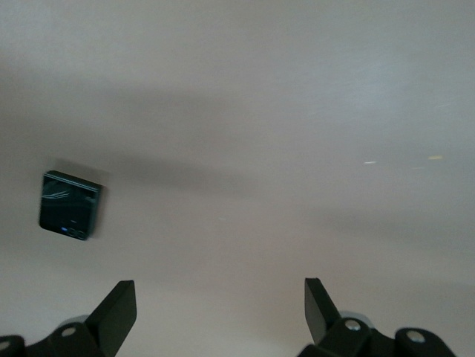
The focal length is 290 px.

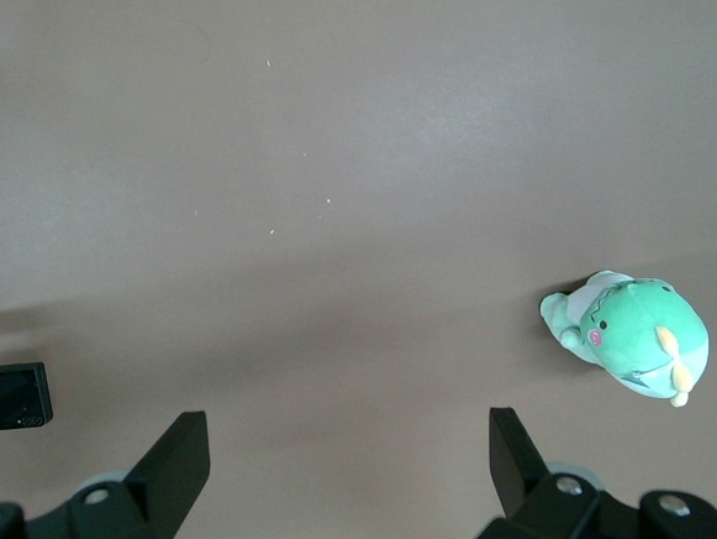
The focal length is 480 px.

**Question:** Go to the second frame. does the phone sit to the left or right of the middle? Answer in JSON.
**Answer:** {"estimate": "left"}

